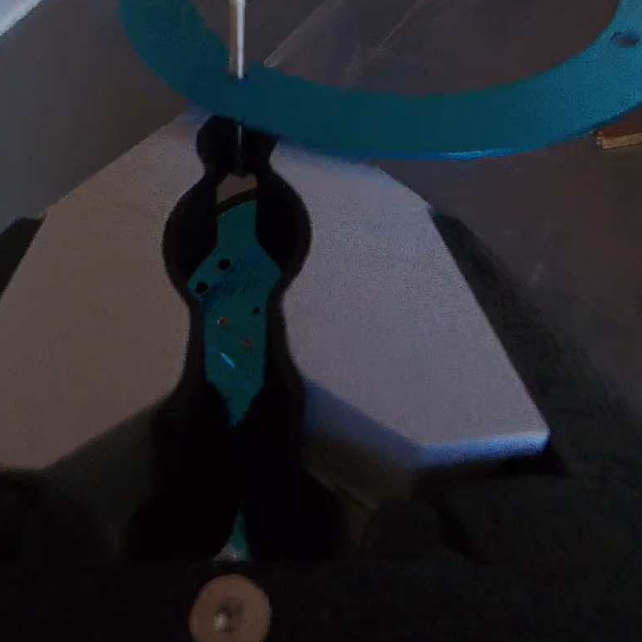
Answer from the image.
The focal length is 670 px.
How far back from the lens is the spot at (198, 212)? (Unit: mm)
99 mm
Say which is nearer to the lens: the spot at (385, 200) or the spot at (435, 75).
the spot at (385, 200)
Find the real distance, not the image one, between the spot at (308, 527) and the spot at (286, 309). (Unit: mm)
121 mm
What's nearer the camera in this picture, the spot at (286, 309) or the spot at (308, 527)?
the spot at (286, 309)
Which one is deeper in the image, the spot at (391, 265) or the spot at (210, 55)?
the spot at (210, 55)
